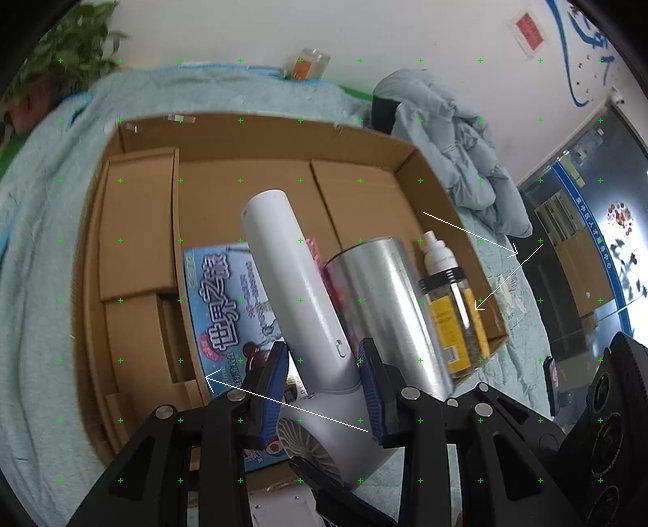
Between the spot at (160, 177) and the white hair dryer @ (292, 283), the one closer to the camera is the white hair dryer @ (292, 283).
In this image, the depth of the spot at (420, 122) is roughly 39.2 centimeters.
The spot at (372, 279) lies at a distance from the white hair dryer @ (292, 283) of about 11.0 centimeters.
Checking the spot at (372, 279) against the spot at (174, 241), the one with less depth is the spot at (174, 241).
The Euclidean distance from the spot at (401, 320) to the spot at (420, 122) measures 41.4 centimeters.
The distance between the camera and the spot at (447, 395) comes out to 18.2 centimeters.
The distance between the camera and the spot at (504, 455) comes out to 4.7 centimeters.
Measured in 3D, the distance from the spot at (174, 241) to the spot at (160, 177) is 7.3 centimeters.
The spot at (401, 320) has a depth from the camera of 19.8 centimeters.
